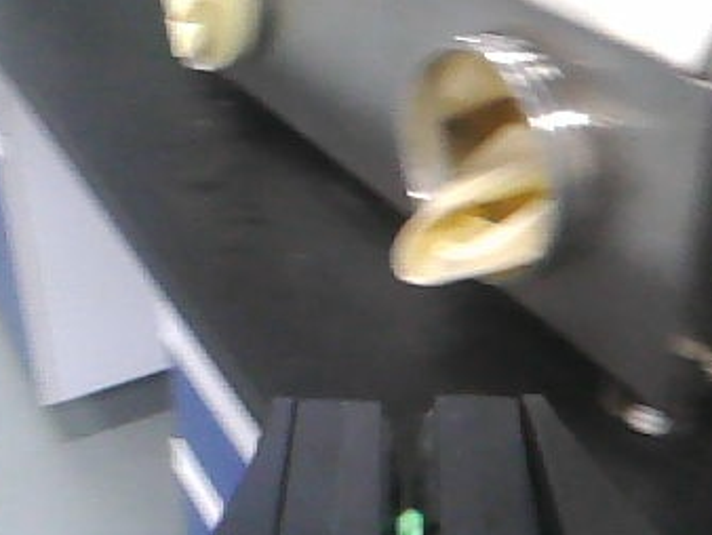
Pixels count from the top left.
nearer the camera? point <548, 260> or point <348, 462> point <348, 462>
Depth estimate for point <205, 443>, please. (in inches) 31.5
Kindly provide the distance between point <205, 443> and point <89, 378>. (in inches) 33.6
How far back from the lens is point <660, 47> (inches)? 18.2
Let me know the depth of point <41, 236>. (in inches) 57.1
Can you tell how far point <135, 464> is from the camera (inches)? 62.9
What depth would a depth sensor at the camera report for point <89, 378> (inches)? 63.1
Estimate, in the real 3D scene, the distance from point <348, 462> to point <548, 260>. (in inches) 18.9
